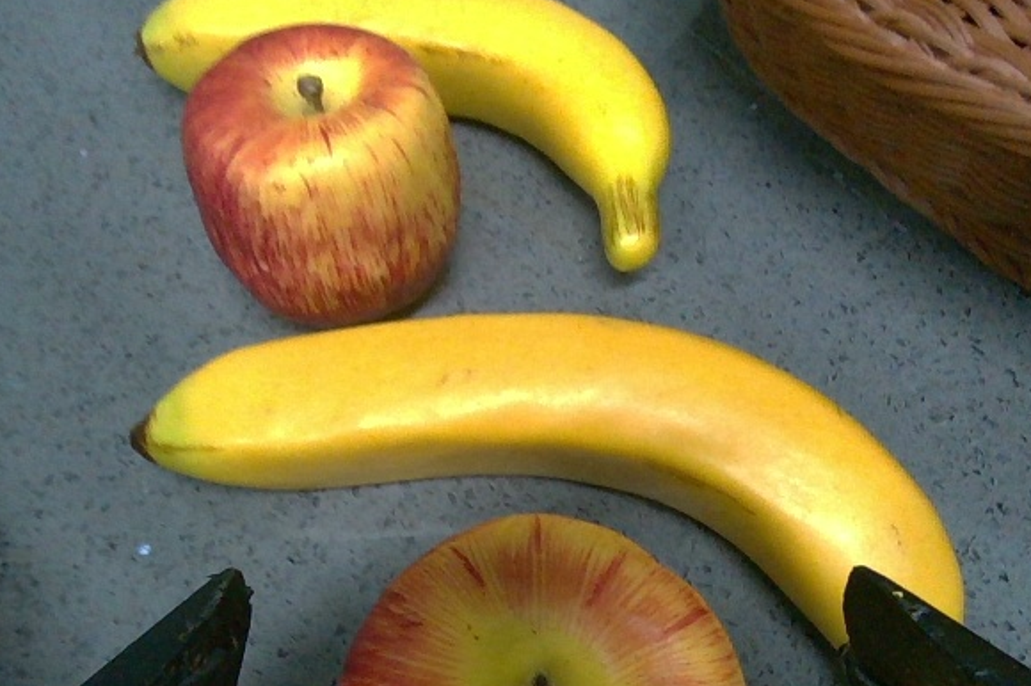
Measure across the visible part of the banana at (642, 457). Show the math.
Physical size ≈ 16.0 cm
Endpoints: (233, 350), (948, 538)
Apparent size = sqrt((948 - 233)^2 + (538 - 350)^2) = 739 px
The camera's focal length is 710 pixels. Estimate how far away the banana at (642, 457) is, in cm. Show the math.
Distance = focal length * physical size / apparent size = 710 * 16.0 / 739 = 15.4 cm
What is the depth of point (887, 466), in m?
0.149
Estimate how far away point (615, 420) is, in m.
0.153
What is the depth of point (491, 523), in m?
0.115
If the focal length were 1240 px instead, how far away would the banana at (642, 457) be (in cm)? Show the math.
Distance = focal length * physical size / apparent size = 1240 * 16.0 / 739 = 26.8 cm
